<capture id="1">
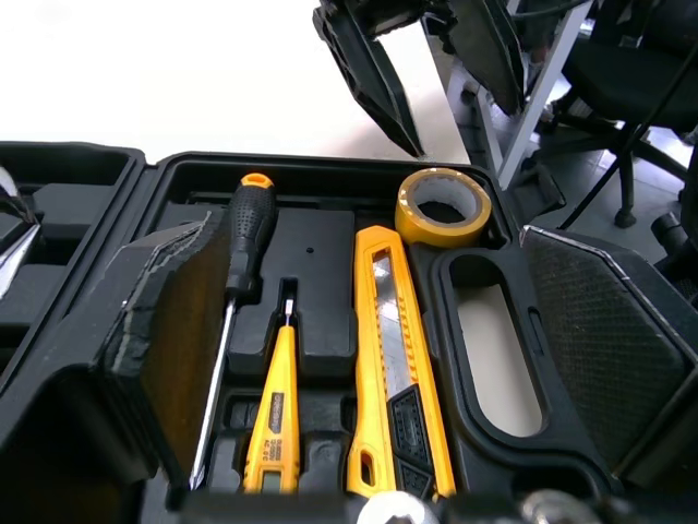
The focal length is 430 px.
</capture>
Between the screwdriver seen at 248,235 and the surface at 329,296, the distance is 54 millimetres.
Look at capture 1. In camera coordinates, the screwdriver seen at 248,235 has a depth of 208 millimetres.
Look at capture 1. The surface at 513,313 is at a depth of 185 millimetres.
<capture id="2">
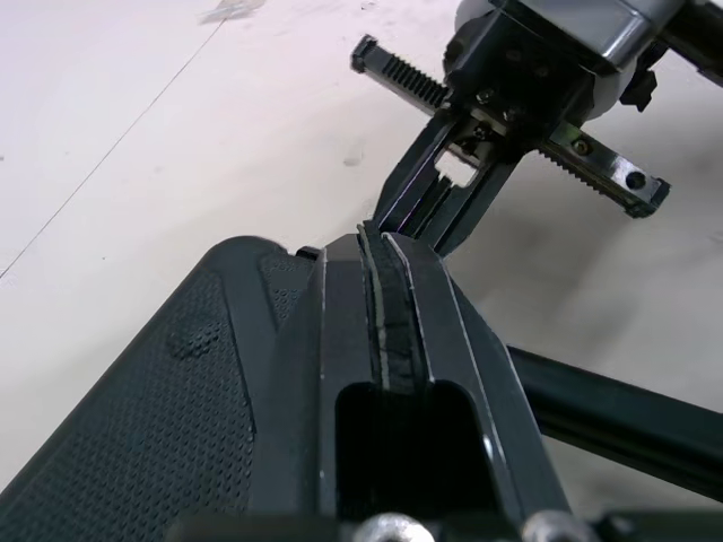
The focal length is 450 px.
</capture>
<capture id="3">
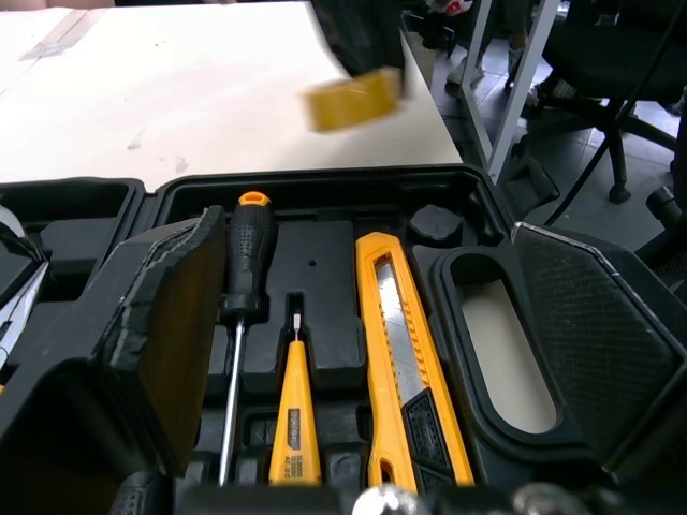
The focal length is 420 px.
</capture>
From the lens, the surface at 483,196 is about 233 millimetres away.
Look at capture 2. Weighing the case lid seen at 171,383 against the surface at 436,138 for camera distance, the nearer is the case lid seen at 171,383.
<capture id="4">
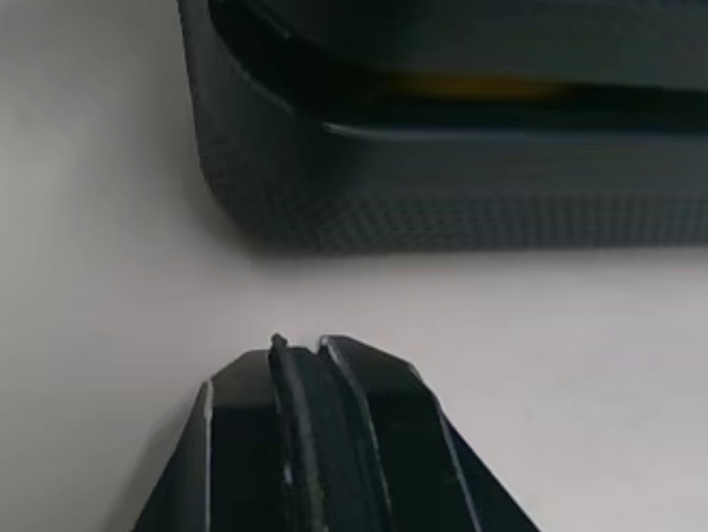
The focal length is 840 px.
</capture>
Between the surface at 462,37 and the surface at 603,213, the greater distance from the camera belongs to the surface at 603,213.
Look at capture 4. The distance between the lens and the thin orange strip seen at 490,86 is 83 millimetres.
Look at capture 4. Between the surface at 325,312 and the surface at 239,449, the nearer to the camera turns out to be the surface at 239,449.
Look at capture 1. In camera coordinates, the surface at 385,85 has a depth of 191 millimetres.
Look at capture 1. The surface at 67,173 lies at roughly 239 millimetres from the camera.
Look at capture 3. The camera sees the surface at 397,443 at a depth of 142 millimetres.
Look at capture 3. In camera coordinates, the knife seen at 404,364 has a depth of 166 millimetres.
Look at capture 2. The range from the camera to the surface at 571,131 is 134 millimetres.
